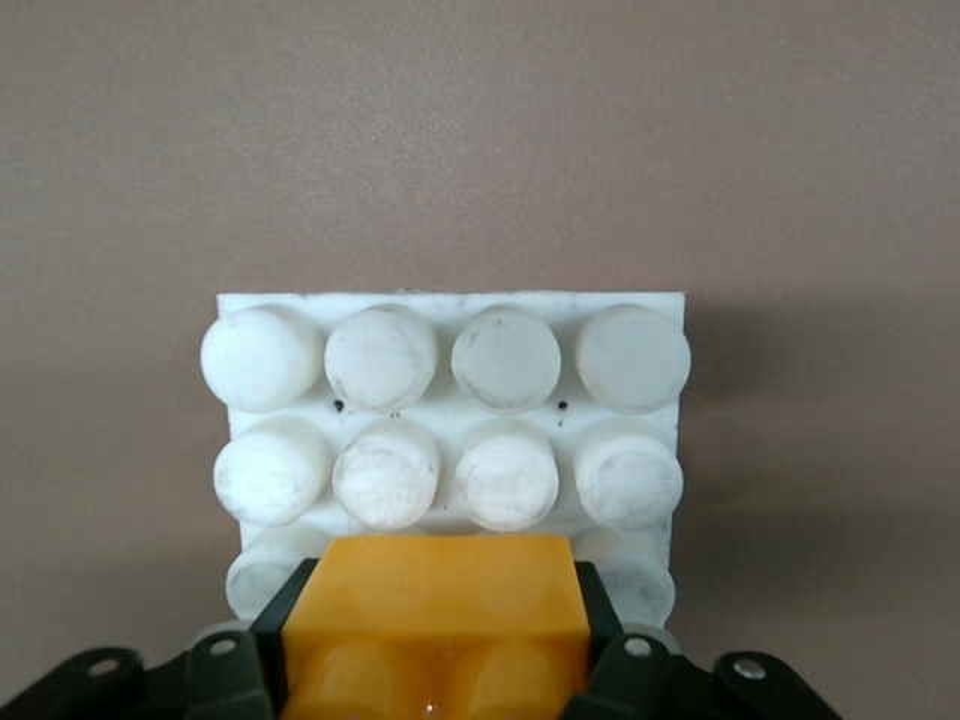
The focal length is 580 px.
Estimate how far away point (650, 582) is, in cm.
14.5
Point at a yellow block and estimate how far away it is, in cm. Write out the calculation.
Location: (408, 629)
Opposite edges: (284, 627), (587, 627)
Size in pixels = 587 − 284 = 303 px
Actual size ≈ 5.7 cm
Depth = focal length × actual size / size in pixels = 580 × 5.7 / 303 = 10.9 cm
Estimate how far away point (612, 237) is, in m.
0.156
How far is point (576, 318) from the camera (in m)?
0.149
